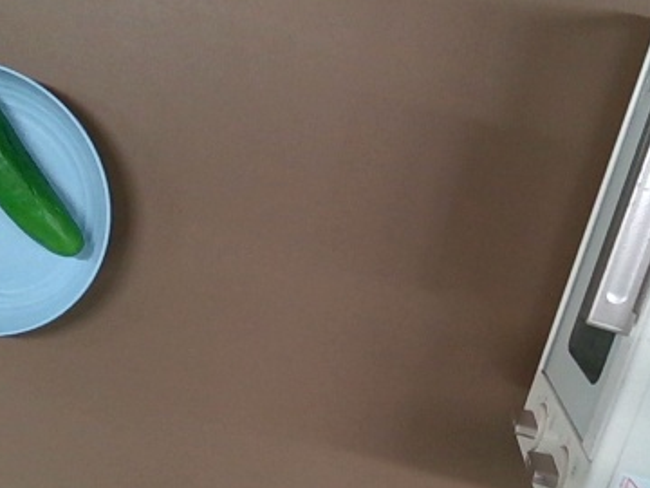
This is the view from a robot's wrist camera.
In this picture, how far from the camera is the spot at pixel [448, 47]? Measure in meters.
about 0.559m
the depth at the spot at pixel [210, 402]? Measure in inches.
about 24.9in
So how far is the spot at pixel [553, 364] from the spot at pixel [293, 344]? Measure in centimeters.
about 22.3cm
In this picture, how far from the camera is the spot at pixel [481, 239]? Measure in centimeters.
about 58.2cm
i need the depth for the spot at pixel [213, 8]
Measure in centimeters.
about 57.1cm
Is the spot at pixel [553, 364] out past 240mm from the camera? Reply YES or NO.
YES
